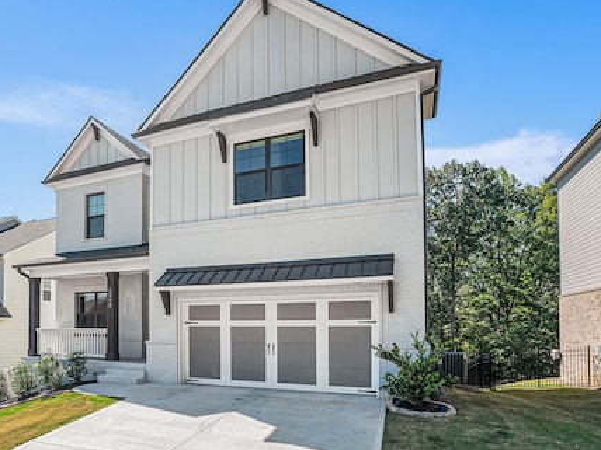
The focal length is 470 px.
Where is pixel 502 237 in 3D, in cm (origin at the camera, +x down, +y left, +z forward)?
(83, -1323, 3356)

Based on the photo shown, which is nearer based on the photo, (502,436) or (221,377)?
(502,436)

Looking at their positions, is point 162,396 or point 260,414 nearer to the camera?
point 260,414

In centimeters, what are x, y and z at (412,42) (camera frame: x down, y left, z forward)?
(-408, -244, 1100)

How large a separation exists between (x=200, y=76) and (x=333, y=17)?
3.91 meters

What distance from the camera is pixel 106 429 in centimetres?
816

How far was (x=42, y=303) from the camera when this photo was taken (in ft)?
60.1

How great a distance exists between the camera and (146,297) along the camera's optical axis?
51.0ft

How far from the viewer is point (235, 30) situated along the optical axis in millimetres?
12562

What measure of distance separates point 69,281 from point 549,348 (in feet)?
89.0

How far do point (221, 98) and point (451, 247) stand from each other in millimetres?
24645

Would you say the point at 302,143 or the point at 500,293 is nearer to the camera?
the point at 302,143

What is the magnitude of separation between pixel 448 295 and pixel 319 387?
25518mm

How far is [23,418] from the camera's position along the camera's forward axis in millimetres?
9254

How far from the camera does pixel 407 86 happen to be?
35.4 ft

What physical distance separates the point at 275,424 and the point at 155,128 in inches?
339

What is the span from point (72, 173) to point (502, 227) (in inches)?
1082

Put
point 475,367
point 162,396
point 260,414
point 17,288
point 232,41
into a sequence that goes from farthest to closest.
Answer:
1. point 17,288
2. point 475,367
3. point 232,41
4. point 162,396
5. point 260,414

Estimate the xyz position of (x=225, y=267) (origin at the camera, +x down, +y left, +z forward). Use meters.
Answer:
(1.05, 1.90, 11.72)

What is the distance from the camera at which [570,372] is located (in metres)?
20.3

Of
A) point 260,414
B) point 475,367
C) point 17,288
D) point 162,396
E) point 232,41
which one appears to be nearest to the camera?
point 260,414

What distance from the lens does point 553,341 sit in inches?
1194

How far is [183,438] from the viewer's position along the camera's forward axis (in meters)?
7.60
